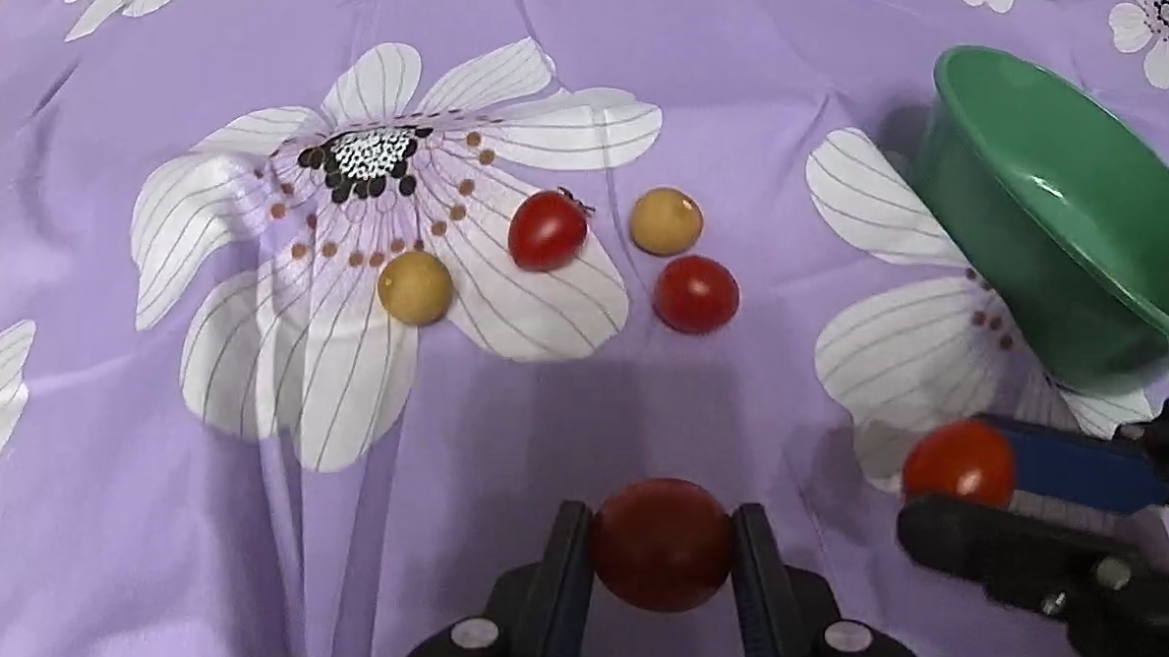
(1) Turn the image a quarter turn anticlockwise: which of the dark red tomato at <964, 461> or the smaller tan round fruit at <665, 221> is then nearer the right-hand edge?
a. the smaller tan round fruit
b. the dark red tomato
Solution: b. the dark red tomato
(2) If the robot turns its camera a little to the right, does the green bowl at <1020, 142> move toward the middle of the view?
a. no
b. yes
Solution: b. yes
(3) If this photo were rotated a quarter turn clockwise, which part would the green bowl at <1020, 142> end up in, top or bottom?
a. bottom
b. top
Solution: a. bottom
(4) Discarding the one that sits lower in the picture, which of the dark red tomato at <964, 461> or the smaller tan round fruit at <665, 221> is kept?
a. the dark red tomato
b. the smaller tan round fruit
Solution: b. the smaller tan round fruit
